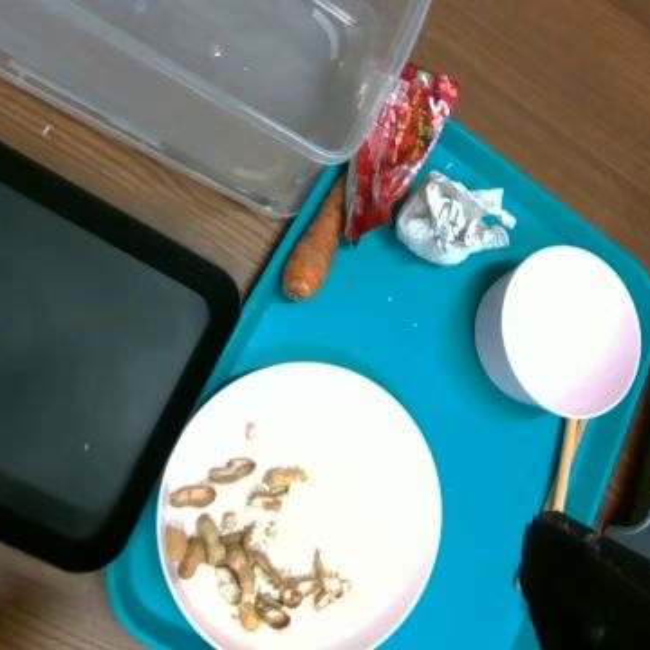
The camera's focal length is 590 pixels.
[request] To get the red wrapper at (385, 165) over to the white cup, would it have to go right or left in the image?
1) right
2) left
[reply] 1
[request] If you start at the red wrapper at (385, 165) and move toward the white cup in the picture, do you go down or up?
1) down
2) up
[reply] 1
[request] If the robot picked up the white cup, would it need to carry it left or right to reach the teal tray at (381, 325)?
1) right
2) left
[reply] 2
